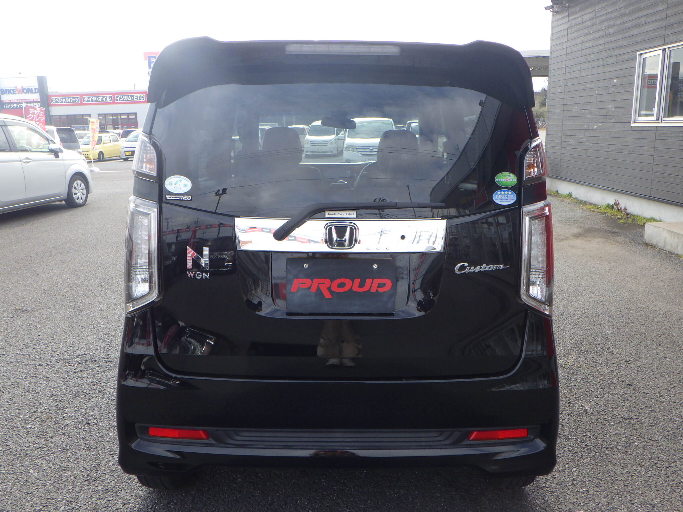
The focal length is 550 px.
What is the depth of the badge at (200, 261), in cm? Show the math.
Opposite edges: (204, 247), (204, 279)
Actual span ≈ 9.6 cm
Span in the image = 279 - 247 = 32 px
Depth = focal length × actual span / span in the image = 550 × 9.6 / 32 = 165.0 cm
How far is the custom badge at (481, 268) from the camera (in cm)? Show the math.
Opposite edges: (454, 272), (508, 266)
Actual span ≈ 16.6 cm
Span in the image = √((508 - 454)² + (272 - 266)²) = 54 px
Depth = focal length × actual span / span in the image = 550 × 16.6 / 54 = 169.1 cm
